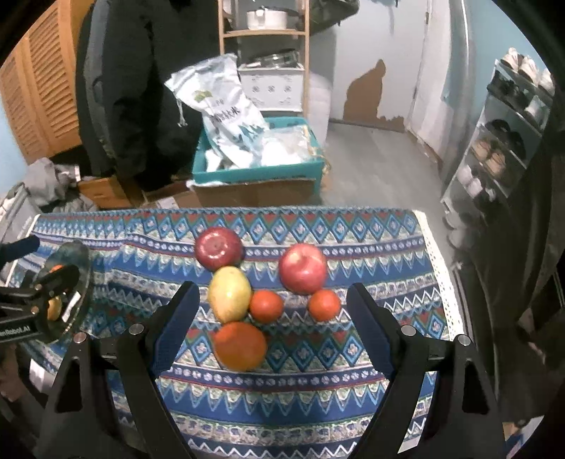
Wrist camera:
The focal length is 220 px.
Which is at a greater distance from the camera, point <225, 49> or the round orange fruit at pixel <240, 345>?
point <225, 49>
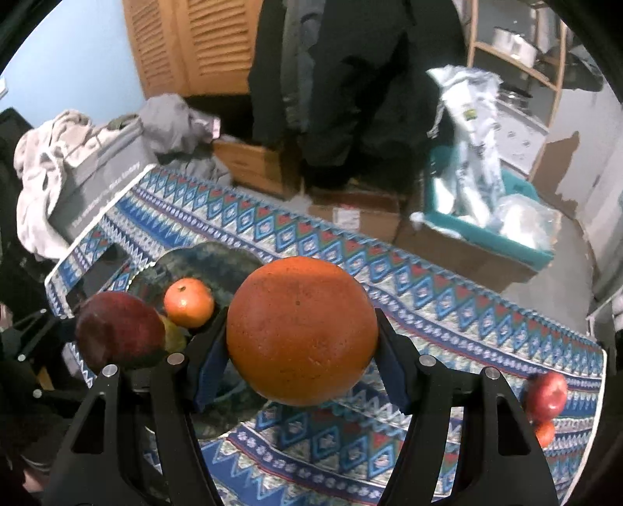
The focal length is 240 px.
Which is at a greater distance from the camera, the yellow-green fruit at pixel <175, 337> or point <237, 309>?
the yellow-green fruit at pixel <175, 337>
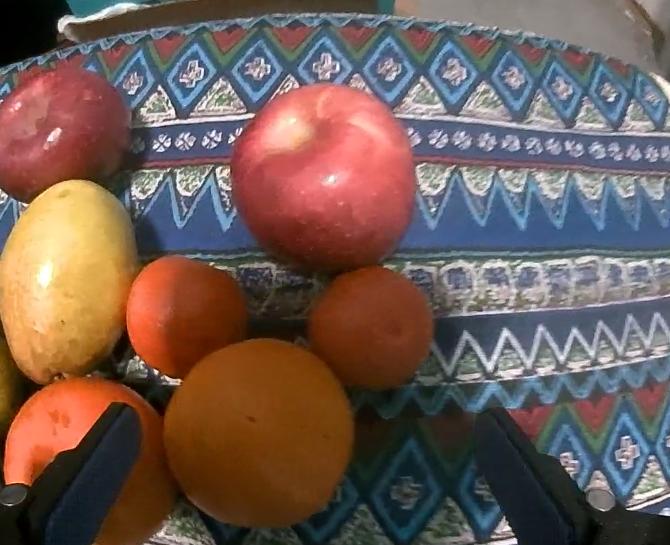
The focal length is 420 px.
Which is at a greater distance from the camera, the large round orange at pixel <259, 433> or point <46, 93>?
point <46, 93>
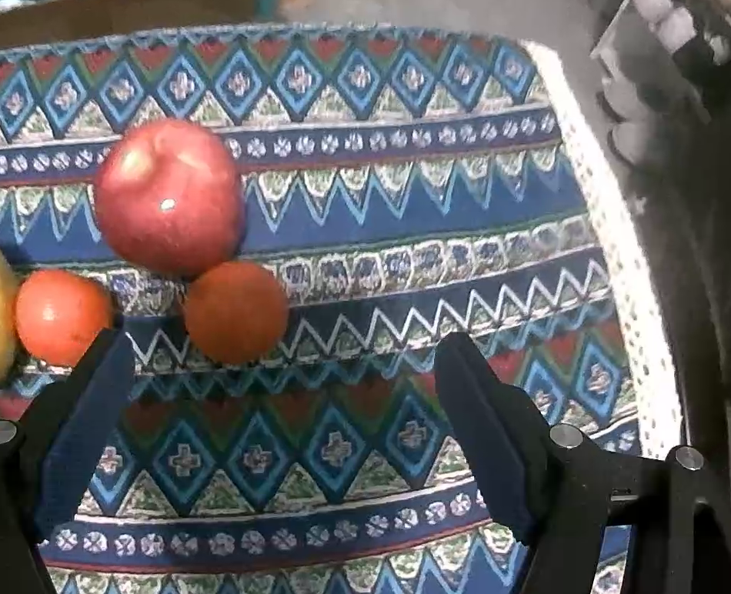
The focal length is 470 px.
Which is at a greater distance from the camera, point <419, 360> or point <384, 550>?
point <419, 360>
